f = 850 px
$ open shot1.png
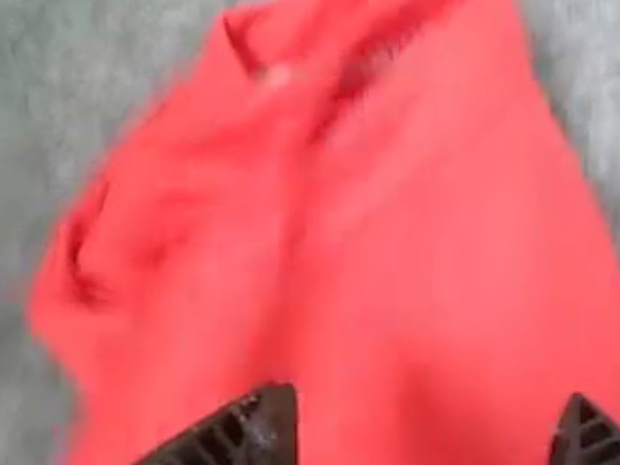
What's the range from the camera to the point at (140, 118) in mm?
about 196mm
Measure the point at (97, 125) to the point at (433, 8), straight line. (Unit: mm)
about 80mm
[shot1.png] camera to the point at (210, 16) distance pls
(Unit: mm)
about 196mm
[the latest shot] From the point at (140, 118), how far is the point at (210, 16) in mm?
about 28mm
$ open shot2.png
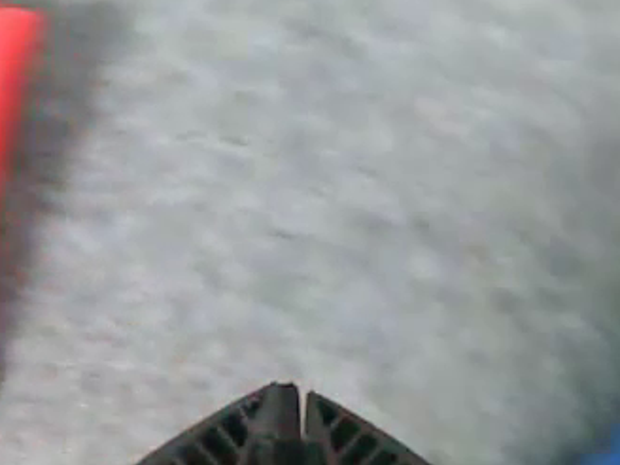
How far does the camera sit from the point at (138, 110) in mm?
about 277mm
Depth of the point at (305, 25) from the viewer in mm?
about 281mm
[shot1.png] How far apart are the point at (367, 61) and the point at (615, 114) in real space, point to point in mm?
about 63mm
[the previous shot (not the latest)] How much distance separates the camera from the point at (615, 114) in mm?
about 205mm
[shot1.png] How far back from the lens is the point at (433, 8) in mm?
about 195mm
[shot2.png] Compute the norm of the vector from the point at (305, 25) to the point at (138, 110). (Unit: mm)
about 60mm
